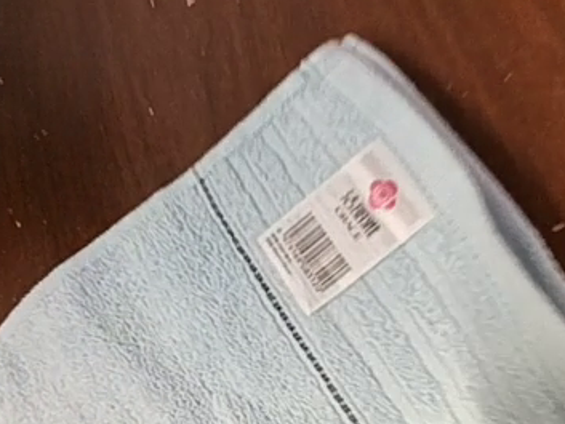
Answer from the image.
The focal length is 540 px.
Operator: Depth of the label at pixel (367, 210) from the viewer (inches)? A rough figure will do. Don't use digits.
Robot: six inches
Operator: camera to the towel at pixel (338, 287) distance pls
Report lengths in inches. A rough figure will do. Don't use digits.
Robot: six inches
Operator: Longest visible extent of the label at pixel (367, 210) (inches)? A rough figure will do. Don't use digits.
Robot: two inches
